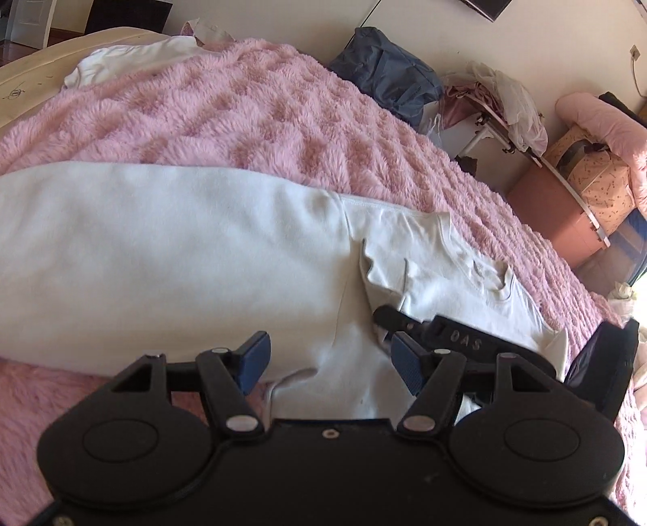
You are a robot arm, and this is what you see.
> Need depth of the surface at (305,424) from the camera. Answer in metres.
roughly 0.06 m
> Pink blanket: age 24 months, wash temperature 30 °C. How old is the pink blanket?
The pink blanket is 24 months old.
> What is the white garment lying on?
It is lying on a fluffy pink blanket.
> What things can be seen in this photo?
There is a white long-sleeved garment, a fluffy pink blanket, a black gripper with blue tips, a dark bag and a pile of household items in the background.
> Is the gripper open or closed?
The gripper is open, with a gap between its two blue-tipped fingers.
